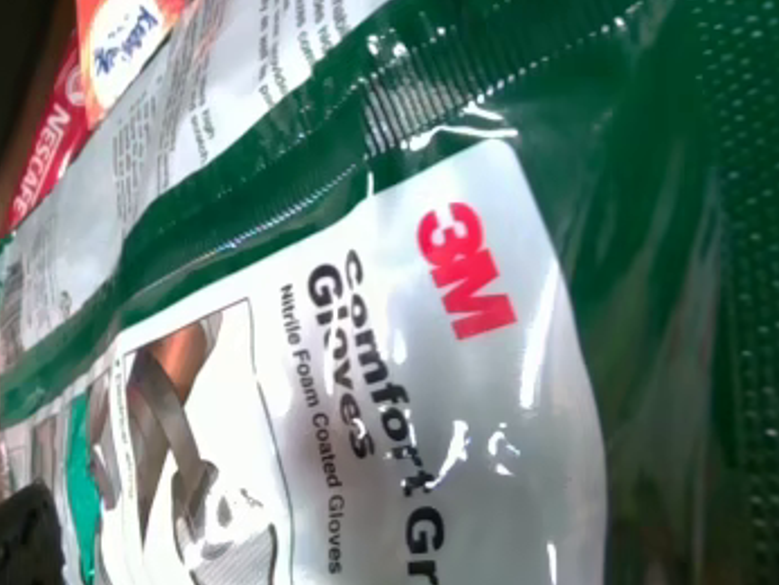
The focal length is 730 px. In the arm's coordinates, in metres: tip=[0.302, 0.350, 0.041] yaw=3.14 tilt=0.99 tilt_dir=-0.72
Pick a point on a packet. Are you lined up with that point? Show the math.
Packet: pixel (471, 273)
Spot straight below the gripper: (345, 537)
Error right in the image ≈ 0.023 m
Error up in the image ≈ 0.035 m
Image right, in the arm's axes = (cos(yaw), sin(yaw)) = (cos(3.14), sin(3.14)) = (-1.000, 0.002)
Image up, in the arm's axes = (-sin(yaw), cos(yaw)) = (-0.002, -1.000)
Move = error right * image right + error up * image up = 0.023 * (-1.000, 0.002) + 0.035 * (-0.002, -1.000) = (-0.023, -0.035) m
Goal = tip + move = (0.302, 0.350) + (-0.023, -0.035) = (0.279, 0.315) m
Length of the move = sqrt((-0.023)^2 + (-0.035)^2) = 0.042 m
Lined up (within 0.02 m)? 0.042 >= 0.02, so no
